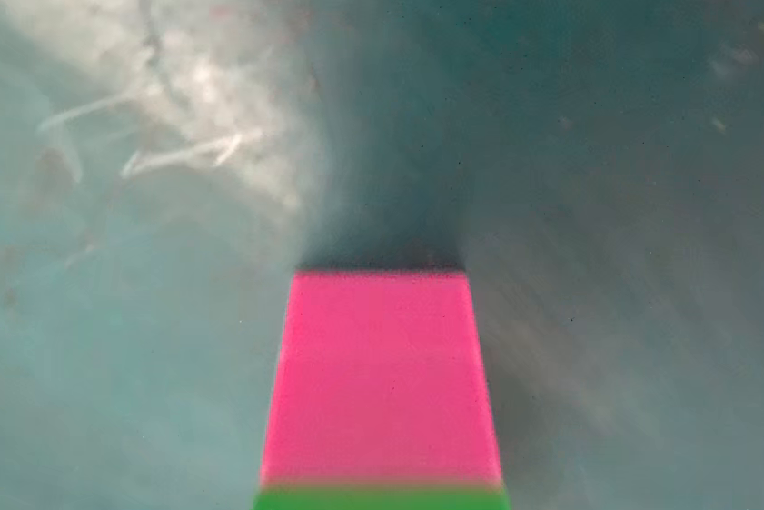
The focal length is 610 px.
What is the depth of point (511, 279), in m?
0.11
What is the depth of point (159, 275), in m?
0.11
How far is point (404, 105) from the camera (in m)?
0.10
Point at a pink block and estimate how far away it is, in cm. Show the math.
Pixel: (382, 413)
Edge pixels: (276, 379), (485, 380)
Apparent size = √((485 − 276)² + (380 − 379)²) = 209 px
Actual size ≈ 3.1 cm
Distance from the camera = focal length × actual size / apparent size = 610 × 3.1 / 209 = 9.0 cm
